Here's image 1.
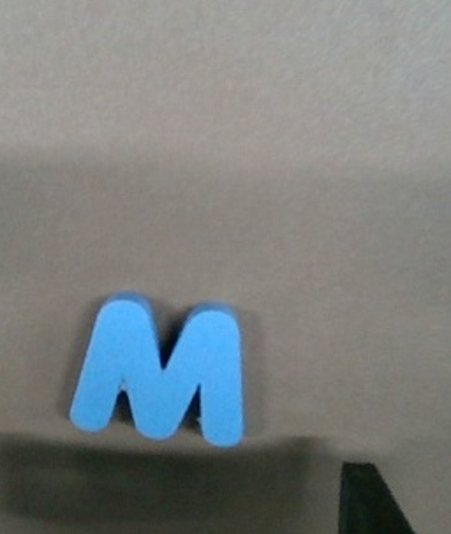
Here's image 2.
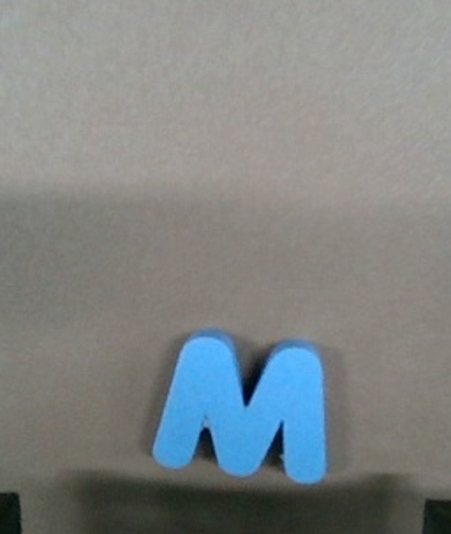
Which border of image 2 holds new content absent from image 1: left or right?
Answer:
Left
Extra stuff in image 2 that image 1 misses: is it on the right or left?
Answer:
Left
